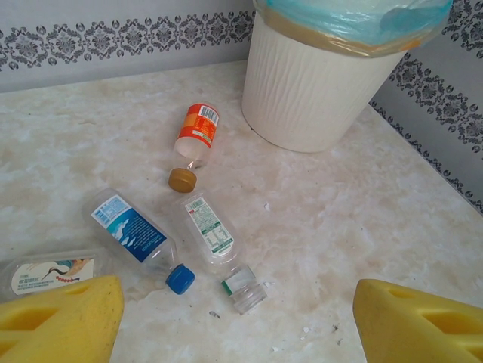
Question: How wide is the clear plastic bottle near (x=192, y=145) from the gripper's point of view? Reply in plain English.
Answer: Side to side, the width of the clear plastic bottle near (x=192, y=145) is about 5.4 cm.

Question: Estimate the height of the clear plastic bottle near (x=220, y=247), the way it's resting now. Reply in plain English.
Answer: The clear plastic bottle near (x=220, y=247) stands 6.8 cm high.

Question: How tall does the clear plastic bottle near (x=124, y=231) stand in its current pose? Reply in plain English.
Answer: The clear plastic bottle near (x=124, y=231) rises 5.8 cm from the floor.

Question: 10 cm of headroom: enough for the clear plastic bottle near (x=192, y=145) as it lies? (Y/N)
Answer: Y

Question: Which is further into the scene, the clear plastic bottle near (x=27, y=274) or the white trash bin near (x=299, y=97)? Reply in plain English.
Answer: Measured from the camera, the farther of the clear plastic bottle near (x=27, y=274) and the white trash bin near (x=299, y=97) is the white trash bin.

